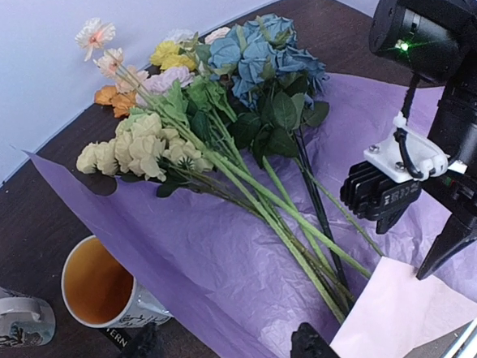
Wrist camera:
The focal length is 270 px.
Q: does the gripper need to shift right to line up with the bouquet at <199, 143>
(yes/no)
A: No
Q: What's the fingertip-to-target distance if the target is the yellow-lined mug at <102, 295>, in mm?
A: 236 mm
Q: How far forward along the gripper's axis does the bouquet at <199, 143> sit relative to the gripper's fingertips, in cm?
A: 27.7 cm
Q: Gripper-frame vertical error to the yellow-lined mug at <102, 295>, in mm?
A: 129 mm down
